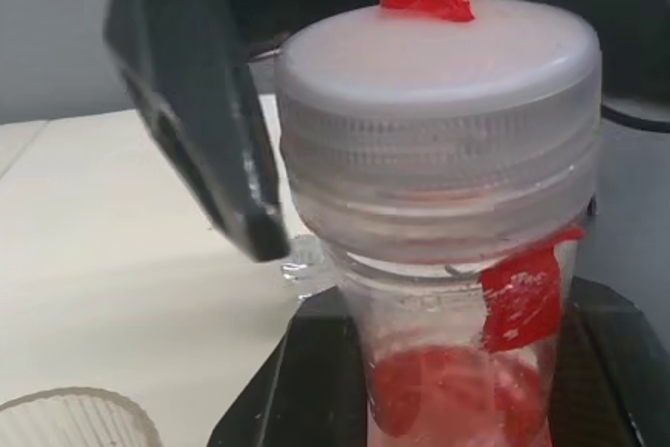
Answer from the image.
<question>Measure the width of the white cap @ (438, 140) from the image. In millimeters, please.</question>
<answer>33 mm</answer>
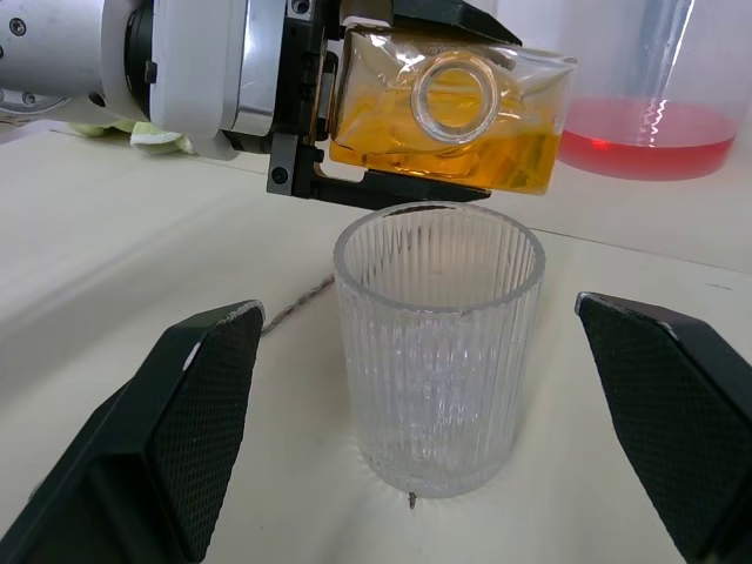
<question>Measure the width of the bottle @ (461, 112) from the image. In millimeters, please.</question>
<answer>48 mm</answer>
